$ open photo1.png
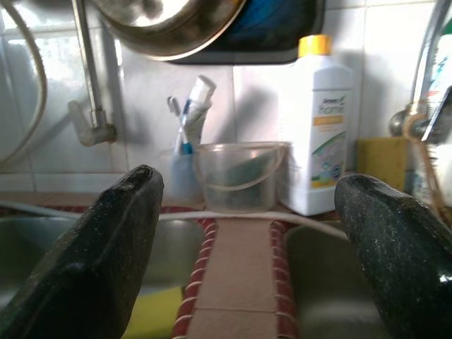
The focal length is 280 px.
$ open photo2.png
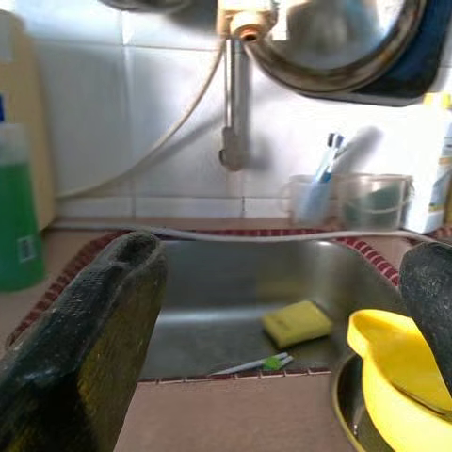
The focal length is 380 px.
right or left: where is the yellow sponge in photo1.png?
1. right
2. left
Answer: 2.
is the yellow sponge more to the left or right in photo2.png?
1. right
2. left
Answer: 1.
